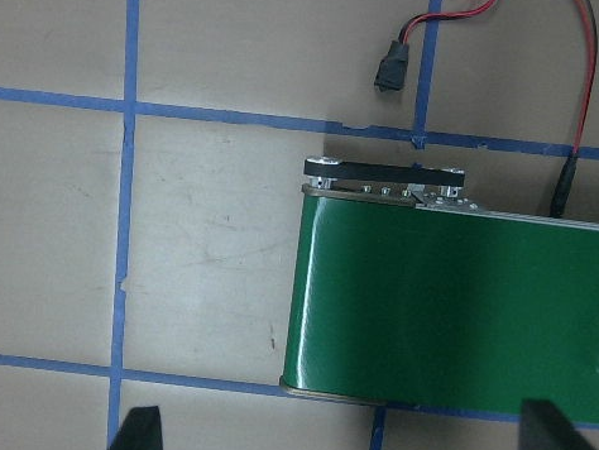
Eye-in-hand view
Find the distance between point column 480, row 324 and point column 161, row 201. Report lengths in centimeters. 27.4
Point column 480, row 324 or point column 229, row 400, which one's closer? point column 480, row 324
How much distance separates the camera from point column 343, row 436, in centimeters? 53.9
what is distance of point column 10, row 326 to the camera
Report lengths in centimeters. 52.4
